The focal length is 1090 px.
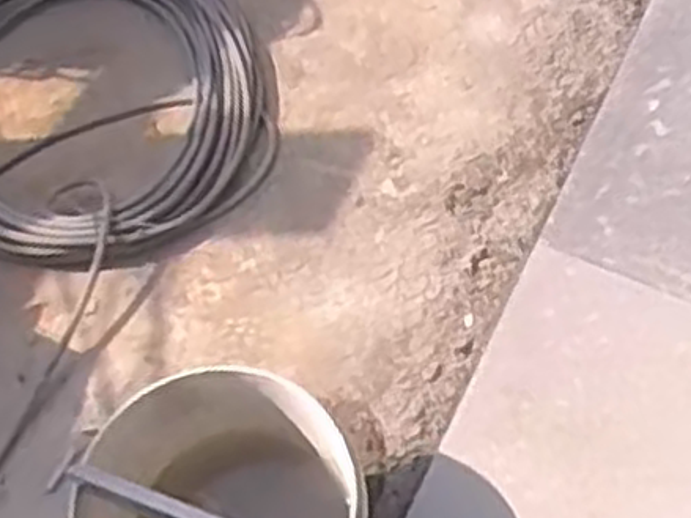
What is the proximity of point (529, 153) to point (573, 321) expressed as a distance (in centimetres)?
33.5

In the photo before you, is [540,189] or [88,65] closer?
[540,189]

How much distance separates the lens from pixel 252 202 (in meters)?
1.704

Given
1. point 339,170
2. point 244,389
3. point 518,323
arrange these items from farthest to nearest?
point 339,170, point 518,323, point 244,389

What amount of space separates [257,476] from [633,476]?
0.521m

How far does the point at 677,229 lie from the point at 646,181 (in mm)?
85

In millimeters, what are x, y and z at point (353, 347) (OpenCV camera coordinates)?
(13, 127, 1592)

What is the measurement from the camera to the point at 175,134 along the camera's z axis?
5.867ft

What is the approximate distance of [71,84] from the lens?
187.2 centimetres

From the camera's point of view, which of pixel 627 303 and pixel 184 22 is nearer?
pixel 627 303

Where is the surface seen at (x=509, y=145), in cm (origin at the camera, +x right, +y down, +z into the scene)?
(26.0, -18.0, 170.4)

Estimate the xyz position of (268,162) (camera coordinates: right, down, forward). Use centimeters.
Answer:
(-12.2, -15.4, 173.8)

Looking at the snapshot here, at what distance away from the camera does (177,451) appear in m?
1.378

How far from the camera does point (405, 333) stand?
62.49 inches

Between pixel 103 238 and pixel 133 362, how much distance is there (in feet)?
0.628

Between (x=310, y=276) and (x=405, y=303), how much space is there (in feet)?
0.511

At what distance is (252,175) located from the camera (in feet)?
5.644

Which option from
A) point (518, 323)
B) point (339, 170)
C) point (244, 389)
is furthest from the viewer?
point (339, 170)

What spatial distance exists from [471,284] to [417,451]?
27.1 centimetres

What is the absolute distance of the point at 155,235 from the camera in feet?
5.517

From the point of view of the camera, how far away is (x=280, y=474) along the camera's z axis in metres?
1.558

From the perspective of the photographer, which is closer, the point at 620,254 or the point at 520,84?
the point at 620,254

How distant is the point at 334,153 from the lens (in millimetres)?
1742
